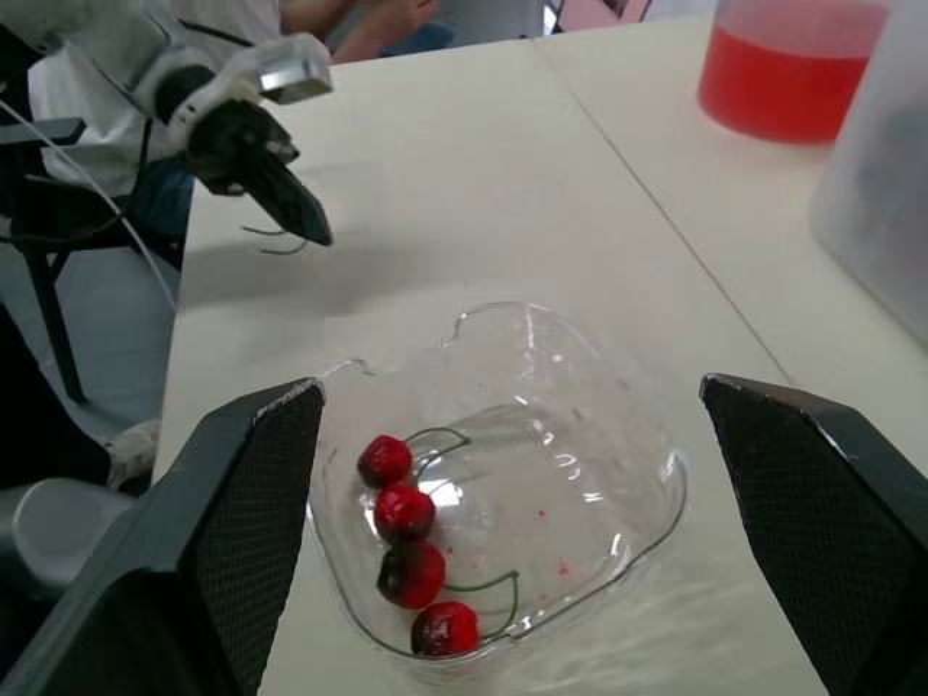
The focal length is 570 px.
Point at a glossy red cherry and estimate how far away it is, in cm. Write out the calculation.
Location: (384, 463)
Edge pixels: (359, 473), (408, 448)
Apparent size = √((408 - 359)² + (473 - 448)²) = 55 px
True size ≈ 3.0 cm
Distance = focal length × true size / apparent size = 570 × 3.0 / 55 = 31.1 cm
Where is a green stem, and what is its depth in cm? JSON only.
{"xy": [514, 573], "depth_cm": 26.9}
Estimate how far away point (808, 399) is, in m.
0.08
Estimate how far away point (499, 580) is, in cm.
27.2
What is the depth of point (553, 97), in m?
0.61
